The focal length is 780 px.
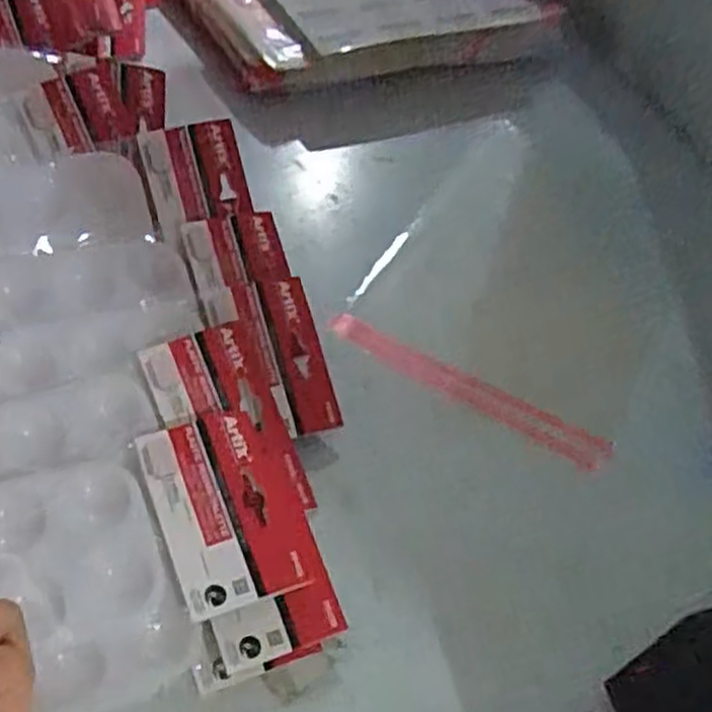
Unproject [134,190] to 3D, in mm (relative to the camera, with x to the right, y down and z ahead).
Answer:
(-138, -102, 478)

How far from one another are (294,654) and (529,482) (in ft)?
0.591

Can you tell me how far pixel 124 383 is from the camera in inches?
16.47

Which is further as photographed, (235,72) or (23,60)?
(235,72)

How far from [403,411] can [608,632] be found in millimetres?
168

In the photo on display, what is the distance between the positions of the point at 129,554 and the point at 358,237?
1.056 ft

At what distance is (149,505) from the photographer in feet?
1.244

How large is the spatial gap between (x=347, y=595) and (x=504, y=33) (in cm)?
54.2

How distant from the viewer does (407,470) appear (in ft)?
1.526

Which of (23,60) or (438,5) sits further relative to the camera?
(438,5)

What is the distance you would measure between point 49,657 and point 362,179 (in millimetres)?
431

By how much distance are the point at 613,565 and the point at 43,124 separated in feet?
1.391

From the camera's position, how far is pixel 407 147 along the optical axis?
2.233 feet

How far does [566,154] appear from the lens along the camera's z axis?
72.4 centimetres

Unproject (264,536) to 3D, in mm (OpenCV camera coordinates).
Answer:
(-46, 92, 387)

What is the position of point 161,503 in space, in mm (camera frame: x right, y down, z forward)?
(-97, 74, 380)

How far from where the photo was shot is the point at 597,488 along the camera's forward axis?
47.5 centimetres

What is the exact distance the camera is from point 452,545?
44.4 cm

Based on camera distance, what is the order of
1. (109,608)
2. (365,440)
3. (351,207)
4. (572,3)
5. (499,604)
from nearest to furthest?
(109,608) < (499,604) < (365,440) < (351,207) < (572,3)

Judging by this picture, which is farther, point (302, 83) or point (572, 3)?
point (572, 3)

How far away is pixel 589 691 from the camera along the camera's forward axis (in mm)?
391

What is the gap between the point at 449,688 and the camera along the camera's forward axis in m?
0.391

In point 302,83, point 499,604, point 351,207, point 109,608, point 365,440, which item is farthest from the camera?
point 302,83
